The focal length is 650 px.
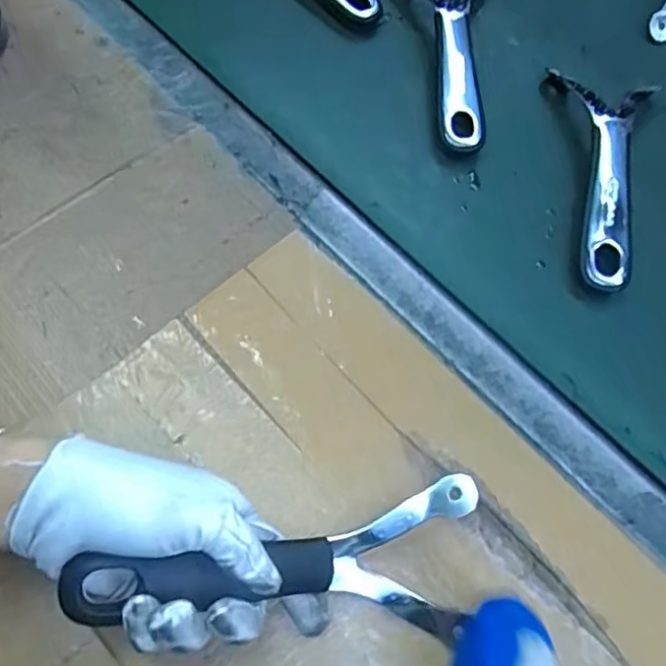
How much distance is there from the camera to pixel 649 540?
1.208 feet

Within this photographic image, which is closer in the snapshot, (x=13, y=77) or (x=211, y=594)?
(x=211, y=594)

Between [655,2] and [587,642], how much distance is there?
53.6 centimetres

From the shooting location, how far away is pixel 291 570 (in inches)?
12.96

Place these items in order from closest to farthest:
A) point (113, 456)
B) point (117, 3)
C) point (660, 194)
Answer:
point (113, 456) → point (660, 194) → point (117, 3)

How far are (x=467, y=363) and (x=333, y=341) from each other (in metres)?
0.085

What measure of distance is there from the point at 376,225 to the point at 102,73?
0.242m

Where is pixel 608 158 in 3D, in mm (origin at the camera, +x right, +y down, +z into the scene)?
(199, -126, 473)

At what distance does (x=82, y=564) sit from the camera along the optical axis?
0.948ft

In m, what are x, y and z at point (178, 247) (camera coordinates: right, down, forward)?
(-0.104, -0.058, 0.437)

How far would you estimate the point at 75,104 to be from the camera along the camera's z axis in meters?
0.480

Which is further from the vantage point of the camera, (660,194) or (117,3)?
(117,3)

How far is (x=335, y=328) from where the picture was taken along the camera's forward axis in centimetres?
41.3

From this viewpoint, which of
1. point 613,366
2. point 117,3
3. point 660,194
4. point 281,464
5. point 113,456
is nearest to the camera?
point 113,456

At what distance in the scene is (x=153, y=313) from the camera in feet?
1.354

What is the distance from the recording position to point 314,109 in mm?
499

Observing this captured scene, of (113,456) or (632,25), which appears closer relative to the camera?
(113,456)

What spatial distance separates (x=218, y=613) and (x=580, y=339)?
281 mm

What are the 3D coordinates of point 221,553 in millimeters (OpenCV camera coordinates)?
(-50, 99, 290)

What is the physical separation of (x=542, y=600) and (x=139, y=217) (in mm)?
346

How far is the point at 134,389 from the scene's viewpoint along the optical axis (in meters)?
0.388

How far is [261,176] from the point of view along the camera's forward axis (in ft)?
1.518

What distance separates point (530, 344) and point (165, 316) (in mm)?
236
